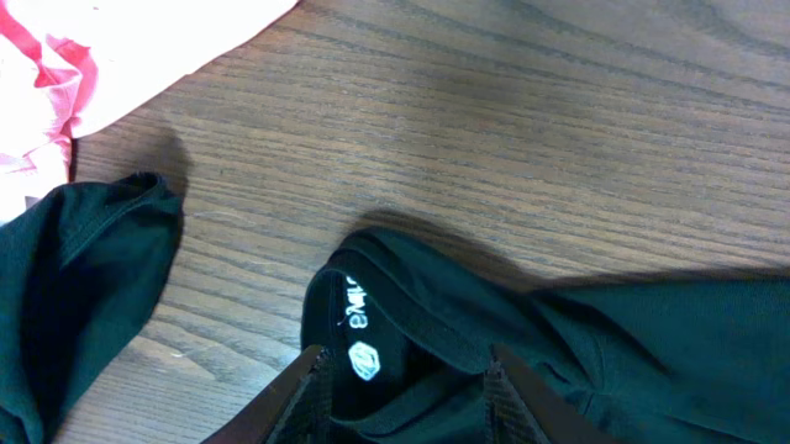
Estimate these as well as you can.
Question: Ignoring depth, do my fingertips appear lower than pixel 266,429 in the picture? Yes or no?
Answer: no

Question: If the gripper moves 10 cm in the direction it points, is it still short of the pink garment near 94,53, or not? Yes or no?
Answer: yes

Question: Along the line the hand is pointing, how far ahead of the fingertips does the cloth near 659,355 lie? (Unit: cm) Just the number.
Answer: 8.0

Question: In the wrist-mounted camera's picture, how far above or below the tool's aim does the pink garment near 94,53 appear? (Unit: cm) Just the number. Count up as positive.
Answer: 6.0

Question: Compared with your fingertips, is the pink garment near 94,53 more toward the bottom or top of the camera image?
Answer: top

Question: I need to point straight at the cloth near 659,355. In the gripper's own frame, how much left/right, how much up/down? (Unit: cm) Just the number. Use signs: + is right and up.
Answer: (13.3, -7.7)

